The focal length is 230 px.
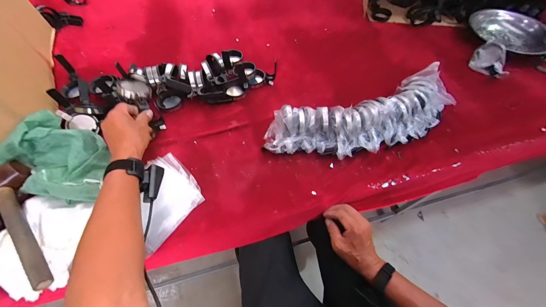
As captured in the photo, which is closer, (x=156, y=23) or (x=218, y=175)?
(x=218, y=175)

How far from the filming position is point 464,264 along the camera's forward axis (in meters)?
1.072

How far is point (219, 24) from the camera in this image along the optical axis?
88.4 centimetres

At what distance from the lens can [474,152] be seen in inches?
23.16

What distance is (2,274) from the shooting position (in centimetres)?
42.2

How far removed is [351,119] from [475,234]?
3.461 ft

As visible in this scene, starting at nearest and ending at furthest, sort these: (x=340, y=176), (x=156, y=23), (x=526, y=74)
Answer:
1. (x=340, y=176)
2. (x=526, y=74)
3. (x=156, y=23)

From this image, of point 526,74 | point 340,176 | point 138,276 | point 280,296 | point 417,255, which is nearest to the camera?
point 138,276

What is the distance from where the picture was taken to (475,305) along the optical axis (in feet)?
3.286

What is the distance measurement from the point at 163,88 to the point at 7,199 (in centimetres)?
40.1

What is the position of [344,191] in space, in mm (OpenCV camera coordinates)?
(169, 89, 543)

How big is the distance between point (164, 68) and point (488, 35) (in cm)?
101.0

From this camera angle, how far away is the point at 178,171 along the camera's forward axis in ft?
1.825

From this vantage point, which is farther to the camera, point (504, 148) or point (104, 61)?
point (104, 61)

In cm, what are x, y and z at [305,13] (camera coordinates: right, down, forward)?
(12.4, -54.4, 89.2)

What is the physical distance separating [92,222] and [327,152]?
18.72 inches

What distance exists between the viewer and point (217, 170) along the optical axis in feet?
1.838

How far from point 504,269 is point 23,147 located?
1.761 meters

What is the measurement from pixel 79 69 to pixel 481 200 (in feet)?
5.979

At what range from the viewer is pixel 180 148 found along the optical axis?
593mm

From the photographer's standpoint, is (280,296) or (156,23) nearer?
(280,296)

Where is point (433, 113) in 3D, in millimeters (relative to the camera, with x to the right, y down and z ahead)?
(423, -105, 606)

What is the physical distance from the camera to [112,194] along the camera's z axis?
14.02 inches
